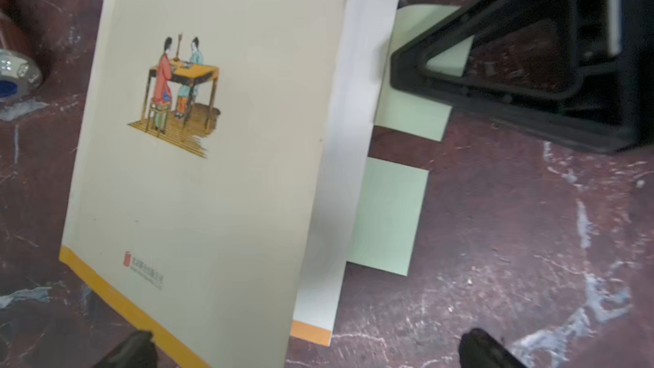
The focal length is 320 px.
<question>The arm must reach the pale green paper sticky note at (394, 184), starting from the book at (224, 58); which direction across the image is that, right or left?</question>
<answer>right</answer>
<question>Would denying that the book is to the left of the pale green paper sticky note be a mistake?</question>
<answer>yes</answer>
